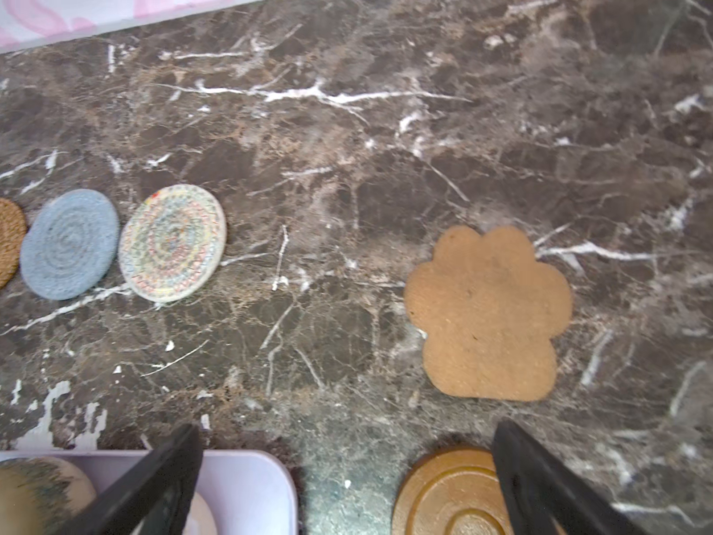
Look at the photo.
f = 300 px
Give me the depth of the surface at (474,210). Give it in cm. Reply in plain English.
Close to 25 cm.
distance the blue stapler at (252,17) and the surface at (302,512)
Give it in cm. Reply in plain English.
I'd need a view that shows the blue stapler, and this one doesn't.
Is there an amber disc in view? Reply YES or NO.
YES
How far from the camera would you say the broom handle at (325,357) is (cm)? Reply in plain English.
I can't see the broom handle here.
How far does the surface at (323,66) lie from the point of view of this shot (cm)? Reply in plain English.
I'd say 30 cm.
Not the pixel distance, the real one: how far is the flower-shaped coaster at (487,315) from the surface at (655,136) (cm)? Reply in plain English.
19 cm or so.
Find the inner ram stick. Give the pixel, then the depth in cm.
This photo doesn't show any inner ram stick.
